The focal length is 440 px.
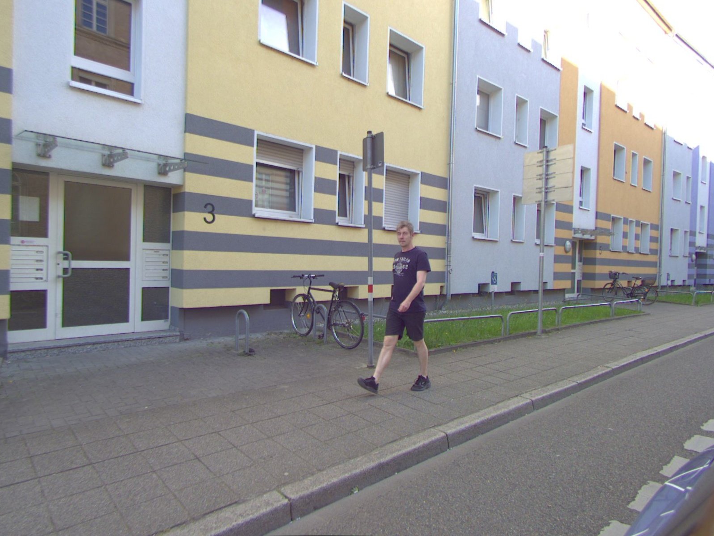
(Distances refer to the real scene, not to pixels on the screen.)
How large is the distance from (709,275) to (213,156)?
30.1 metres

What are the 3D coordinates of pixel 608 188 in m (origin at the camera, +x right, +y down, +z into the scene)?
(9.47, -2.93, 17.60)

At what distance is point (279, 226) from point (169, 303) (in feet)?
7.14

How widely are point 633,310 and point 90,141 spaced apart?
13.7 metres

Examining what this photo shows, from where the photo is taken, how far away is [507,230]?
13.0 meters

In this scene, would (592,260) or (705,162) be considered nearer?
(592,260)

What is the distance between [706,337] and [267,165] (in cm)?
997

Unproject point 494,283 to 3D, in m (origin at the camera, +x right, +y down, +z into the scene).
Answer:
(3.50, 0.39, 11.69)

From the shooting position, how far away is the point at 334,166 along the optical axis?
8373 millimetres

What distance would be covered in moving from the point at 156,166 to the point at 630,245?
19.4m

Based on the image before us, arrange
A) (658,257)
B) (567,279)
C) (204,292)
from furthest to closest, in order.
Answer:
(658,257)
(567,279)
(204,292)

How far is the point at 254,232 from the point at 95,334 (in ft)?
9.03

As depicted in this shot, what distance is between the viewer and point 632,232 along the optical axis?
65.3 feet

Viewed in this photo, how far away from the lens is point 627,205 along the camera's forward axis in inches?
748

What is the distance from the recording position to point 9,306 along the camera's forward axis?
204 inches

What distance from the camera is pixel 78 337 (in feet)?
18.6

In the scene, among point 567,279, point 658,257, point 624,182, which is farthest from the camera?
point 658,257

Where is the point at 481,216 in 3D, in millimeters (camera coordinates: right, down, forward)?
(3545, -1424, 13071)

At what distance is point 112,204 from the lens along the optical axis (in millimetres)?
7513

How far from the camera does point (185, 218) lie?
633cm

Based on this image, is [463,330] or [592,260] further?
[592,260]

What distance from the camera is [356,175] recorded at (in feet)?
29.9

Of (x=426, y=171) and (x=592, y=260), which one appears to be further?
(x=592, y=260)
